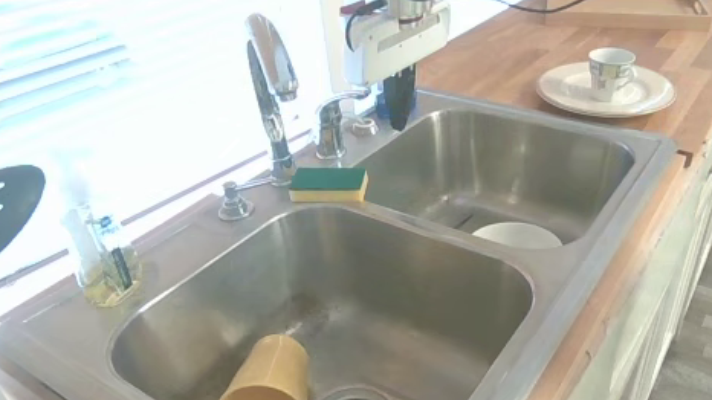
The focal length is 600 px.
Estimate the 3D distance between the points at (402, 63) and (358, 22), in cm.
9.8
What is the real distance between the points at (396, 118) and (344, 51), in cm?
15.1
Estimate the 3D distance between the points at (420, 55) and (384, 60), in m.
0.083
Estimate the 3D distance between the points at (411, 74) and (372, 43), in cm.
11.8
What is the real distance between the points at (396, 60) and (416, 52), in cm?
4.5
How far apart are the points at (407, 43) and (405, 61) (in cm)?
2.4
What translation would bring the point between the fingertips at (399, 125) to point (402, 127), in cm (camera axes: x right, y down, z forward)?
0.5, 0.4, -1.3
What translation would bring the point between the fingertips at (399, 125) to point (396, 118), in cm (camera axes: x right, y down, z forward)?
-0.3, -0.8, -1.8
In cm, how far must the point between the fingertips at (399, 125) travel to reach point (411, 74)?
8.1
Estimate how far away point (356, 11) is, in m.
0.706
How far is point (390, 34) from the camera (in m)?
0.754
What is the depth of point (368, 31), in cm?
71.4
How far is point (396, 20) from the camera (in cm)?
75.1
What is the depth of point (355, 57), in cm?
72.7
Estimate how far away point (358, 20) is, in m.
0.713
